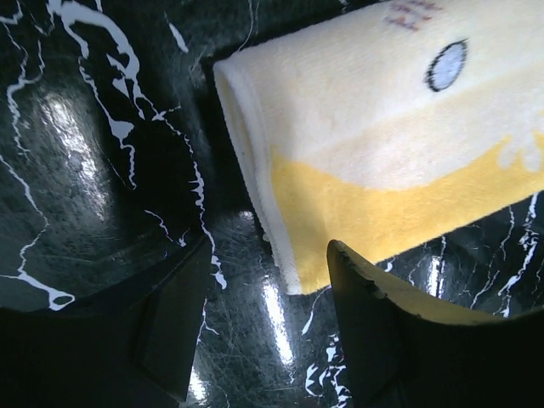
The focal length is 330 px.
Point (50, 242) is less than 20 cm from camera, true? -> yes
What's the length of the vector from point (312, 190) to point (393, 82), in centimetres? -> 5.2
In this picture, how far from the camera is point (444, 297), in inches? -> 9.5
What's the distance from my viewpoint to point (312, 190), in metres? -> 0.139
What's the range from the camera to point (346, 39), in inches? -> 4.4
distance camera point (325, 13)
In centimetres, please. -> 13.1
